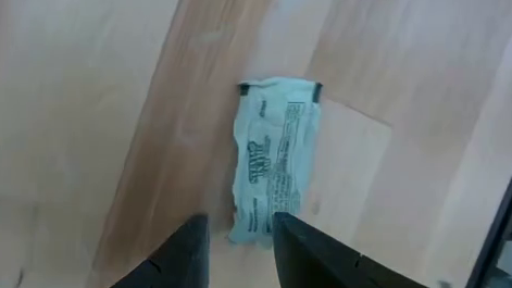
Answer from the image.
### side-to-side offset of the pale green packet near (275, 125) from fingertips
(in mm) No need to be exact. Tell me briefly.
Just about 12 mm right.

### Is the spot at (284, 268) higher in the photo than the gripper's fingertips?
No.

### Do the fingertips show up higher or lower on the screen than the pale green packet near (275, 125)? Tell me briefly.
In the image, the fingertips appear lower than the pale green packet near (275, 125).

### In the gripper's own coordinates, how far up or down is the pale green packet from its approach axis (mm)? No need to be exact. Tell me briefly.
Should be 28 mm up.

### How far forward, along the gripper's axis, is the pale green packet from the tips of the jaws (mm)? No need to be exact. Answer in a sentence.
I'd say 13 mm.

